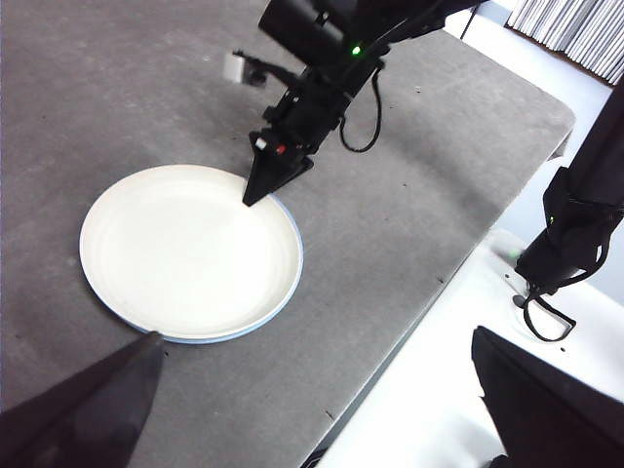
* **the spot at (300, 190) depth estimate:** 57 cm
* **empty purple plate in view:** no
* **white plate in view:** yes
